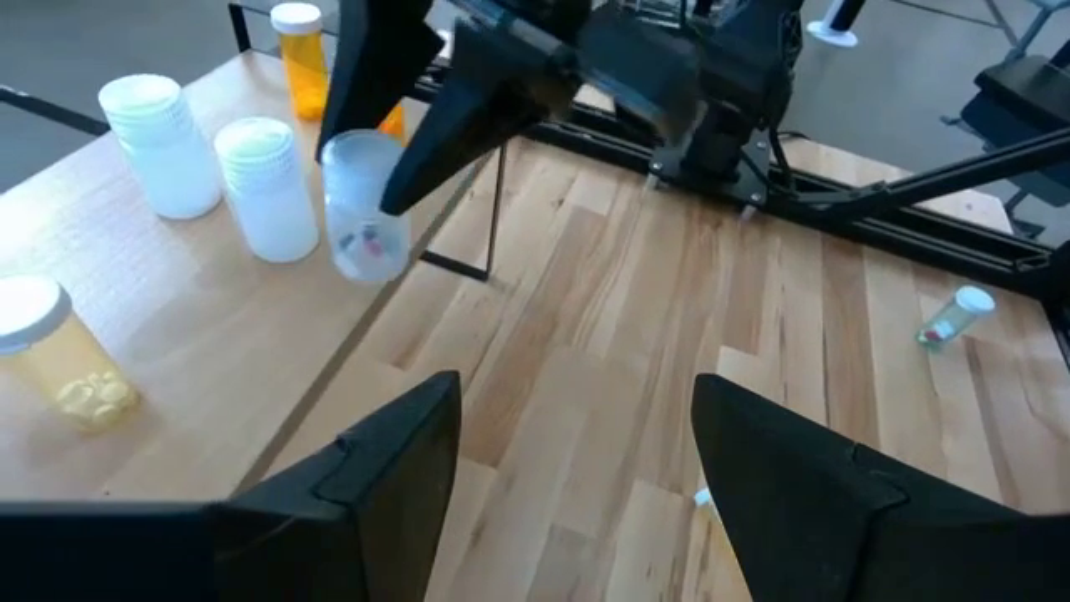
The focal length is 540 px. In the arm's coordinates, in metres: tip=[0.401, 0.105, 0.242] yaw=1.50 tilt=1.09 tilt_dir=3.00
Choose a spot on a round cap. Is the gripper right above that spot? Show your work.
Round cap: pixel (35, 300)
Where the gripper would land: below the picture
Gap right in the picture ≈ -0.157 m
Gap up in the picture ≈ 0.050 m
Picture right, in the arm's axes = (cos(yaw), sin(yaw)) = (cos(1.50), sin(1.50)) = (0.071, 0.997)
Picture up, in the arm's axes = (-sin(yaw), cos(yaw)) = (-0.997, 0.071)
Move = gap right × picture right + gap up × picture up = -0.157 × (0.071, 0.997) + 0.050 × (-0.997, 0.071) = (-0.061, -0.153) m
New position = tip + move = (0.401, 0.105) + (-0.061, -0.153) = (0.340, -0.048) m
Distance to move = √((-0.061)² + (-0.153)²) = 0.165 m
Lined up (within 0.02 m)? 0.165 ≥ 0.02, so no
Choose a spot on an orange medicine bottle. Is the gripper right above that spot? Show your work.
Orange medicine bottle: pixel (303, 59)
Where the gripper would land: below the picture
Gap right in the picture ≈ -0.142 m
Gap up in the picture ≈ 0.260 m
Picture right, in the arm's axes = (cos(yaw), sin(yaw)) = (cos(1.50), sin(1.50)) = (0.071, 0.997)
Picture up, in the arm's axes = (-sin(yaw), cos(yaw)) = (-0.997, 0.071)
Move = gap right × picture right + gap up × picture up = -0.142 × (0.071, 0.997) + 0.260 × (-0.997, 0.071) = (-0.269, -0.123) m
New position = tip + move = (0.401, 0.105) + (-0.269, -0.123) = (0.132, -0.018) m
Distance to move = √((-0.269)² + (-0.123)²) = 0.296 m
Lined up (within 0.02 m)? 0.296 ≥ 0.02, so no
